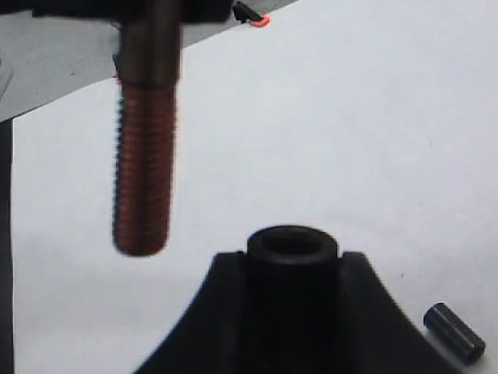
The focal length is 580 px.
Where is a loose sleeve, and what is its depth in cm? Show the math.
Location: (454, 331)
Endpoints: (443, 345), (465, 323)
Apparent size = sqrt((465 - 443)^2 + (345 - 323)^2) = 31 px
Physical size ≈ 1.8 cm
Distance = focal length * physical size / apparent size = 580 * 1.8 / 31 = 33.7 cm
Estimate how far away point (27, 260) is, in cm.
48.4
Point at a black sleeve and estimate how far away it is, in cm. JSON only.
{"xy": [289, 321], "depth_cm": 10.4}
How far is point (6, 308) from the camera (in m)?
0.451
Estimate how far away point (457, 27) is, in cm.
57.9
